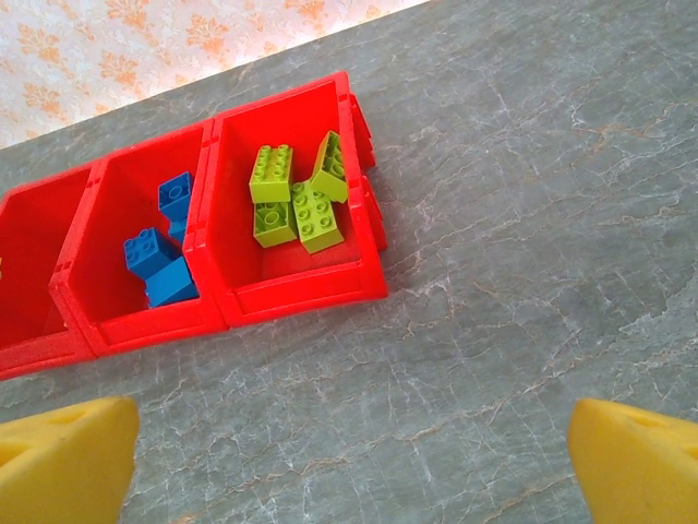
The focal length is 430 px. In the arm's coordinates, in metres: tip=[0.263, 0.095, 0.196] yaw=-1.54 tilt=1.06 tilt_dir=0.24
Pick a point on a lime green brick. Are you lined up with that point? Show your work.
Lime green brick: at (269, 180)
Going straight down, the gripper lands at: (467, 486)
Offset right in the picture ≈ -0.117 m
Offset up in the picture ≈ 0.218 m
Picture right, in the arm's axes = (cos(yaw), sin(yaw)) = (cos(-1.54), sin(-1.54)) = (0.031, -1.000)
Picture up, in the arm's axes = (-sin(yaw), cos(yaw)) = (1.000, 0.031)
Move = offset right × picture right + offset up × picture up = -0.117 × (0.031, -1.000) + 0.218 × (1.000, 0.031) = (0.214, 0.124) m
Goal = tip + move = (0.263, 0.095) + (0.214, 0.124) = (0.477, 0.219) m
Distance to move = √(0.214² + 0.124²) = 0.247 m
Lined up (within 0.02 m)? 0.247 ≥ 0.02, so no
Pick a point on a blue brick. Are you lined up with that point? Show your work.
Blue brick: at (148, 251)
Going straight down, the gripper lands at: (467, 486)
Offset right in the picture ≈ -0.233 m
Offset up in the picture ≈ 0.178 m
Picture right, in the arm's axes = (cos(yaw), sin(yaw)) = (cos(-1.54), sin(-1.54)) = (0.031, -1.000)
Picture up, in the arm's axes = (-sin(yaw), cos(yaw)) = (1.000, 0.031)
Move = offset right × picture right + offset up × picture up = -0.233 × (0.031, -1.000) + 0.178 × (1.000, 0.031) = (0.171, 0.239) m
Goal = tip + move = (0.263, 0.095) + (0.171, 0.239) = (0.434, 0.334) m
Distance to move = √(0.171² + 0.239²) = 0.294 m
Lined up (within 0.02 m)? 0.294 ≥ 0.02, so no
